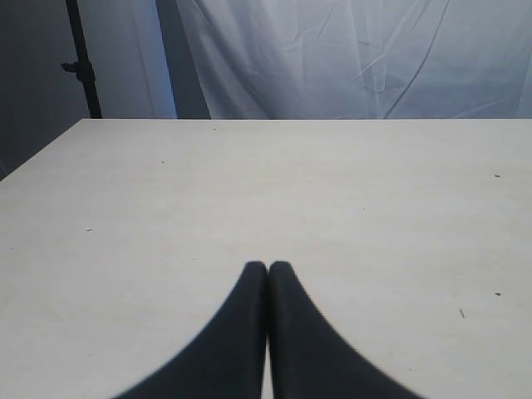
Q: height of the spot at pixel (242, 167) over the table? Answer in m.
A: It's 0.000 m up.
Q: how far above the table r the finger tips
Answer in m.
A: The drop is 0.171 m.
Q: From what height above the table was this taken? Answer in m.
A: It's 0.262 m up.
